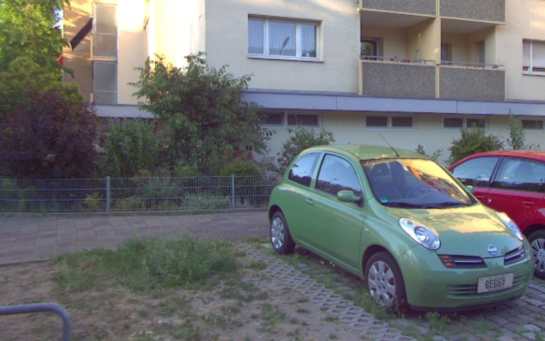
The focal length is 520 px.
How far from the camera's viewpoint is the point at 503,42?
60.0ft

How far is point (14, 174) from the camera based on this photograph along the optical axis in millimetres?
11026

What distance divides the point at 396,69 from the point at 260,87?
452 centimetres

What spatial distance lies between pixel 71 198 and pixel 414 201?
8.55 metres

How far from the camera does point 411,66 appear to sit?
55.0 ft

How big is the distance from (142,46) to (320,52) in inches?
466

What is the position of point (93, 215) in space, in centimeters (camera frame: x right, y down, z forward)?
(-344, 83, 1008)

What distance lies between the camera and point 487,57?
19.1 m

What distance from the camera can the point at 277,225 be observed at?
7388mm

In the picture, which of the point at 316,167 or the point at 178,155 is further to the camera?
the point at 178,155

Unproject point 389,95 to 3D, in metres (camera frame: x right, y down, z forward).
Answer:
(3.67, -2.26, 16.17)

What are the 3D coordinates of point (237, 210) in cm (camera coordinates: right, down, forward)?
(-70, 78, 1060)

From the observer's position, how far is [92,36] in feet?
83.4

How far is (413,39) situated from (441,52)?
1.75 metres

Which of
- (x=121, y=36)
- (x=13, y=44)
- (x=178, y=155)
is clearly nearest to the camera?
(x=178, y=155)

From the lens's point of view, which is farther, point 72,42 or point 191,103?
point 72,42

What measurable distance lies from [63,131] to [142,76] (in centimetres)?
375

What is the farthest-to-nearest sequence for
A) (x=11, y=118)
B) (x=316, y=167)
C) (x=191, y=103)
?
(x=191, y=103)
(x=11, y=118)
(x=316, y=167)

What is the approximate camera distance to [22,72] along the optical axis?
16820 mm

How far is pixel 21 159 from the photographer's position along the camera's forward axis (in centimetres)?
1064

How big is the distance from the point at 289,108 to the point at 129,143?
5406 millimetres

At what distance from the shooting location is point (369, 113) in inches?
665
